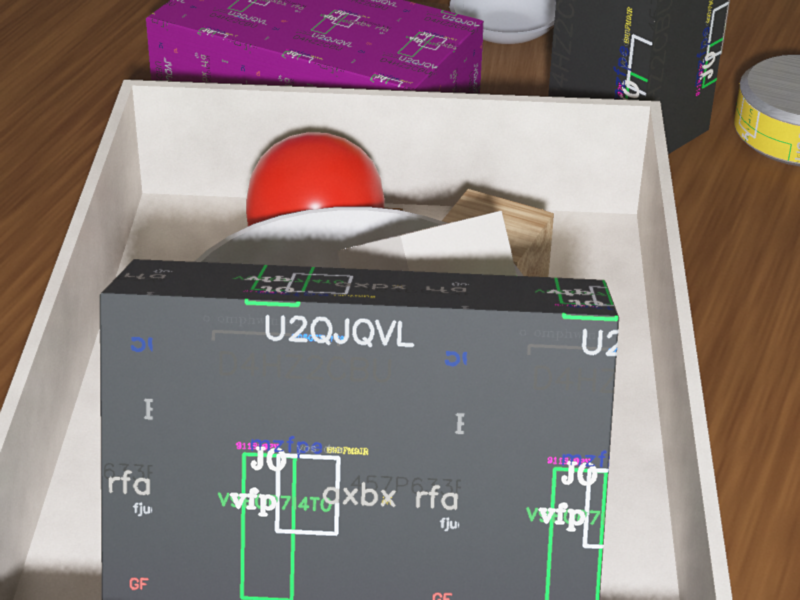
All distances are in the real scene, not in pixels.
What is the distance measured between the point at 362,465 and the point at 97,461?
0.652ft

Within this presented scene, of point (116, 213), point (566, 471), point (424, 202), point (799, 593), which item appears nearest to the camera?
point (566, 471)

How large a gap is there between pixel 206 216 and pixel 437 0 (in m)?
0.311

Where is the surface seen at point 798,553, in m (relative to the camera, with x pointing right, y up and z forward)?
(0.180, -0.115, 0.744)

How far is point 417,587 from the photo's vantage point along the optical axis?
2.100 ft

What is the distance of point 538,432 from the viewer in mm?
624

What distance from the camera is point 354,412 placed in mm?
625

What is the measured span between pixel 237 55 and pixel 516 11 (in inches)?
9.56

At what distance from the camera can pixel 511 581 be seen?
638mm

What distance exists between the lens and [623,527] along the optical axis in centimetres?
75.1

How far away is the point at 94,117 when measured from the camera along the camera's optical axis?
1.034m

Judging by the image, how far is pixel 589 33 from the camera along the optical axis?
968 mm

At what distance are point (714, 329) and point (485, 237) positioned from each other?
0.177 meters

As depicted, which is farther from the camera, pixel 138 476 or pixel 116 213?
pixel 116 213

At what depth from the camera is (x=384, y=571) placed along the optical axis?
0.639m

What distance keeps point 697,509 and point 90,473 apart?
0.935 feet

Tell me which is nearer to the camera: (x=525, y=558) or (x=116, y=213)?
(x=525, y=558)

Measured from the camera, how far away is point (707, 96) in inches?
39.83

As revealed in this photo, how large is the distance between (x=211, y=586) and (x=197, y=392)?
7.9 cm

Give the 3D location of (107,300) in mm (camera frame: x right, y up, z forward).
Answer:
(-110, 0, 619)

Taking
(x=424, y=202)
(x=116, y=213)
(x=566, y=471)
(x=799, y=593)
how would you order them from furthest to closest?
(x=424, y=202)
(x=116, y=213)
(x=799, y=593)
(x=566, y=471)

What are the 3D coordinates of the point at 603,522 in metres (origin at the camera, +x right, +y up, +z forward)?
(0.078, -0.085, 0.631)
